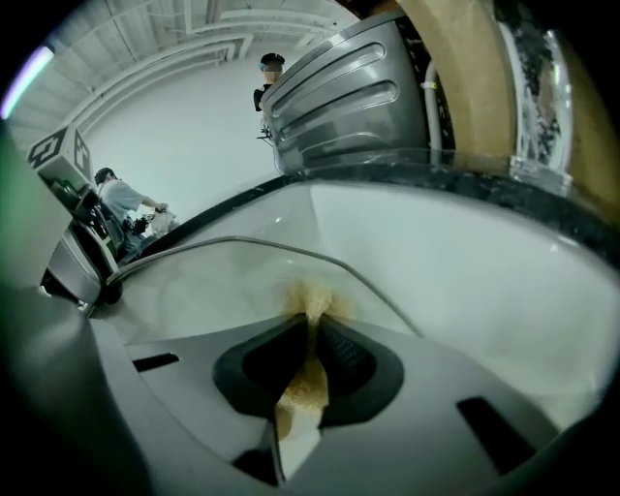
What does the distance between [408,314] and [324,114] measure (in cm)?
45.8

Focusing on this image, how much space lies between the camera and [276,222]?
171mm

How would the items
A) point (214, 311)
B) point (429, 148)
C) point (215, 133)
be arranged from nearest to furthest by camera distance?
1. point (214, 311)
2. point (429, 148)
3. point (215, 133)

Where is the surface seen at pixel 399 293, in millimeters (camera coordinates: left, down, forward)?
(-78, 43, 115)

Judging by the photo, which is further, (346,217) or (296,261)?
(296,261)

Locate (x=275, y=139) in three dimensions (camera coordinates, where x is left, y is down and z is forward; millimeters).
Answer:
(137, -403, 479)

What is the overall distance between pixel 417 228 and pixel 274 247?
143mm

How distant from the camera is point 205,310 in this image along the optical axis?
0.130m

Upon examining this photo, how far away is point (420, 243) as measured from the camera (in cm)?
8.8

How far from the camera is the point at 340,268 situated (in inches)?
6.85

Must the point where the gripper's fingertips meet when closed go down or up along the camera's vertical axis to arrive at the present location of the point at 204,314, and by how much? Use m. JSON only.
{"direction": "down", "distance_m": 0.022}

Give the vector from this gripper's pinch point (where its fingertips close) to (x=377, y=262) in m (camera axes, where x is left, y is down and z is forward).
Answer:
(-0.067, -0.037, 0.021)

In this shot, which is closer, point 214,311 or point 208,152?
point 214,311

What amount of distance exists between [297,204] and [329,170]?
0.067 m

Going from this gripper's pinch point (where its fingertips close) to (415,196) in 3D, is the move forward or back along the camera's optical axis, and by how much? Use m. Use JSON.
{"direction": "back", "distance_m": 0.025}

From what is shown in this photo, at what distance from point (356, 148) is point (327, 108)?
0.132 m

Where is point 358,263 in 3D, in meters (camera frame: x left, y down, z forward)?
(-0.050, 0.019, 0.149)

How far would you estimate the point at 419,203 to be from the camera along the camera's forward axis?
0.080 m

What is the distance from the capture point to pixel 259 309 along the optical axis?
145 mm

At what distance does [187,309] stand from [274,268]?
0.360ft

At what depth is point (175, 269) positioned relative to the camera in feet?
0.416

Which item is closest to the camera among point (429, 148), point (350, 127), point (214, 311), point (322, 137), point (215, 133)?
point (214, 311)

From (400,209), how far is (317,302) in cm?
9.5

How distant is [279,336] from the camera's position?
7.4 cm

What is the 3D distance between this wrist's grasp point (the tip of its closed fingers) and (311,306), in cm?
0.9

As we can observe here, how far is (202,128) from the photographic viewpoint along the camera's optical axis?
0.401 metres

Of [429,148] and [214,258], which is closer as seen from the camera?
[214,258]
